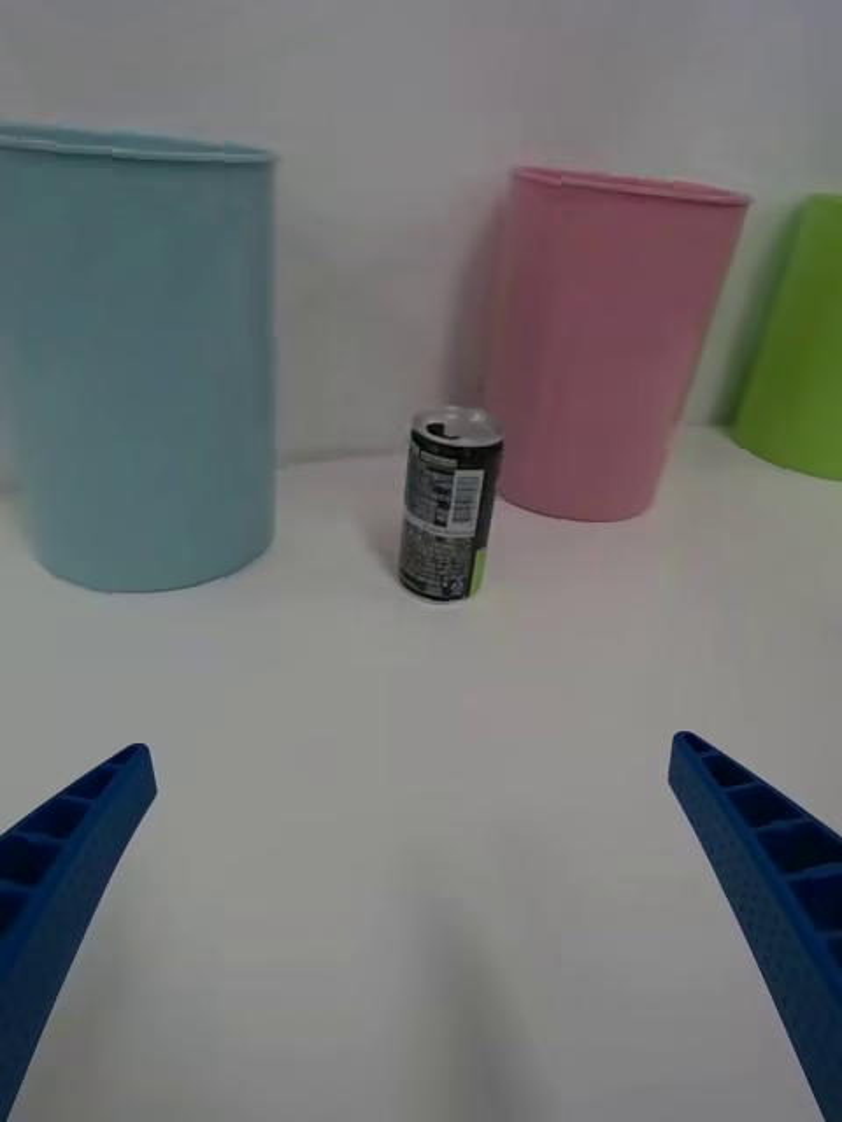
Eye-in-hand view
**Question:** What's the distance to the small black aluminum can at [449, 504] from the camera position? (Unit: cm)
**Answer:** Approximately 37.5 cm

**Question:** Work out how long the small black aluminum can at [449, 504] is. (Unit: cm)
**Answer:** Approximately 11.3 cm

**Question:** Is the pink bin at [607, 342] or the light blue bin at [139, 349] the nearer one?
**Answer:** The light blue bin

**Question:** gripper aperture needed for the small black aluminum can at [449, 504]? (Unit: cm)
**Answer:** Approximately 5.0 cm

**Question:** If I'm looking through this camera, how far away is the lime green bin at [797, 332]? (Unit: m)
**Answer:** Approximately 0.589 m

